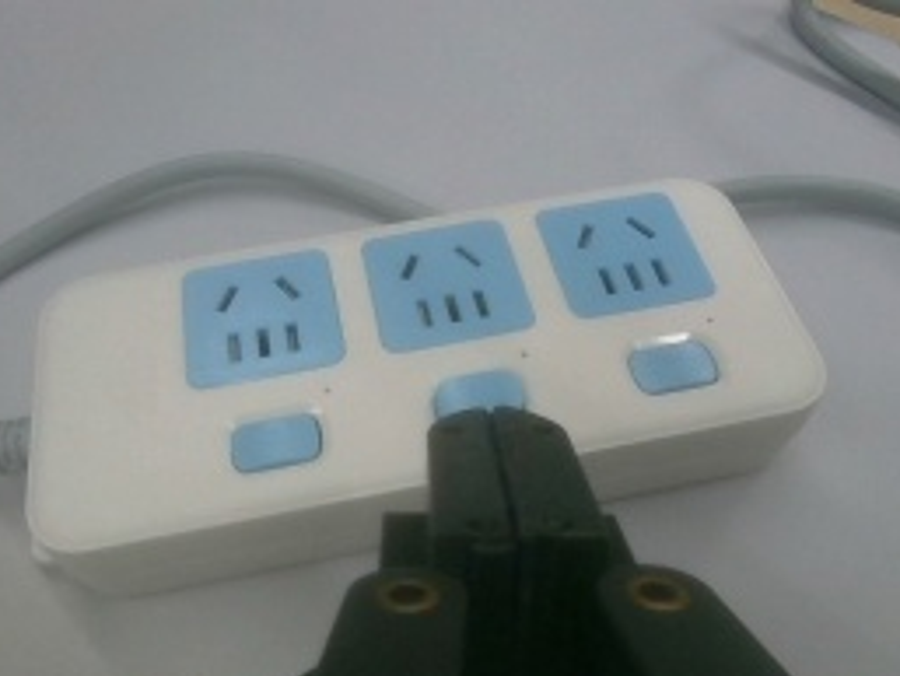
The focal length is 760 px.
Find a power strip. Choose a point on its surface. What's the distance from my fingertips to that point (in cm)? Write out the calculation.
Where the fingertips would meet: pixel (482, 478), depth ≈ 11.2 cm
Power strip: pixel (250, 376), depth ≈ 15.9 cm
Forward = object depth - fingertip depth = 15.9 - 11.2 = 4.7 cm
Right of the fingertips ≈ -4.5 cm
Down from the fingertips ≈ -1.8 cm
Straight-line distance = √(forward² + right² + down²) = √(4.7² + (-4.5)² + (-1.8)²) = 6.8 cm
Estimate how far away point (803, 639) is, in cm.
15.8
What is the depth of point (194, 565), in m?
0.16
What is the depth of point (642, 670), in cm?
6.2
